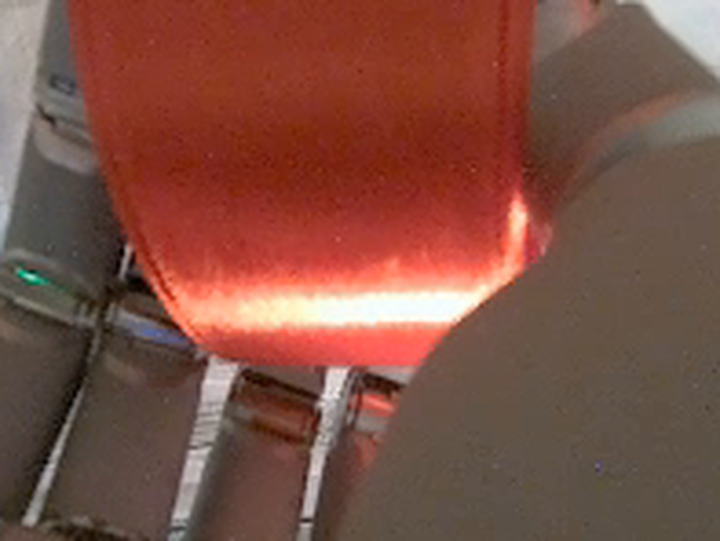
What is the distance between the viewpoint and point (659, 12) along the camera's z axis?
1.926 feet

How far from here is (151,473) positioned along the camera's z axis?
106mm

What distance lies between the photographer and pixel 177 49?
0.286 ft

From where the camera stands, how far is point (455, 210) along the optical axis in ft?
0.29

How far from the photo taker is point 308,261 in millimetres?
93

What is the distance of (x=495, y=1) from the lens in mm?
83

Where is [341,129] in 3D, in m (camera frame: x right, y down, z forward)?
(-0.002, -0.013, 0.087)

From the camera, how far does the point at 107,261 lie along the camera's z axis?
0.359ft

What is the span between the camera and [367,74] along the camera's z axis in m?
0.09

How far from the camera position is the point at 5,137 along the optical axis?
0.62 meters

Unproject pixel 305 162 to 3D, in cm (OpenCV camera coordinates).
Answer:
(-0.6, -1.0, 8.9)

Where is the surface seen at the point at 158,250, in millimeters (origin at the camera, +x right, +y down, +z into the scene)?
(-24, -2, 95)

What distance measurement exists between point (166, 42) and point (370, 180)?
0.03 metres
